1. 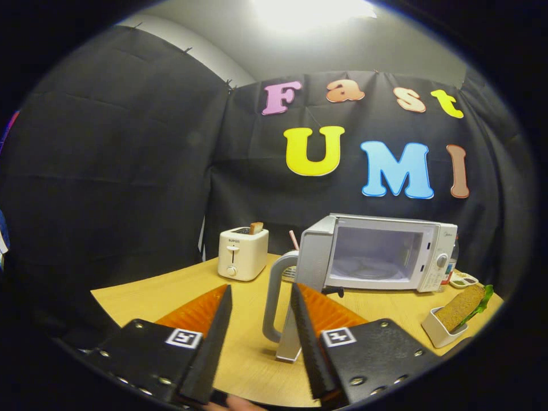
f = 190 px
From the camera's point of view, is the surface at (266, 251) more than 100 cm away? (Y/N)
N
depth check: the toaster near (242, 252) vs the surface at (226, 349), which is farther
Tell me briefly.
The toaster near (242, 252), I'd say.
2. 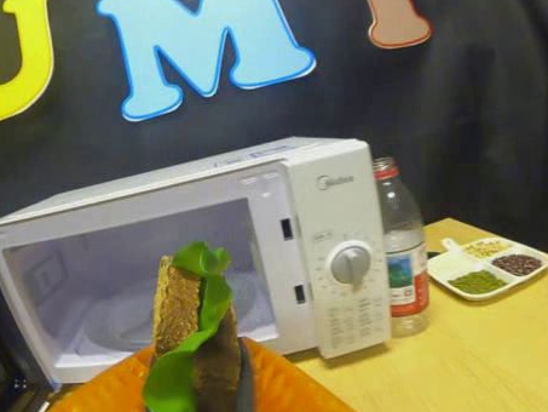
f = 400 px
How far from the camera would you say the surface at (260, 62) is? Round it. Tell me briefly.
The depth is 64 cm.
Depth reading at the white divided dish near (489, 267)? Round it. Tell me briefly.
It's 48 cm away.
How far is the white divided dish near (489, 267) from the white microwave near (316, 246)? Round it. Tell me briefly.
My estimate is 30 cm.
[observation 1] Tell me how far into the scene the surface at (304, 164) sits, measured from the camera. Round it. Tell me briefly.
88 cm.
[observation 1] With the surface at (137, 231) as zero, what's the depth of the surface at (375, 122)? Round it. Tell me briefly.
Around 10 cm deeper.
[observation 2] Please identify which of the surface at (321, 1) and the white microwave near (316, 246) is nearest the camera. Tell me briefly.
Looks like the white microwave near (316, 246).
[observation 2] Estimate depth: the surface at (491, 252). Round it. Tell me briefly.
I'd estimate 52 cm.
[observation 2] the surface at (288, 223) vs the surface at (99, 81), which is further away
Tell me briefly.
The surface at (99, 81).
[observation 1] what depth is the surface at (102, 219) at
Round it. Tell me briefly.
50 cm from the camera.
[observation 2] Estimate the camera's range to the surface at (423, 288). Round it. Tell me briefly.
I'd say 40 cm.
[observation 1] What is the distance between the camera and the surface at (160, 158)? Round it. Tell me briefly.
74 cm from the camera.
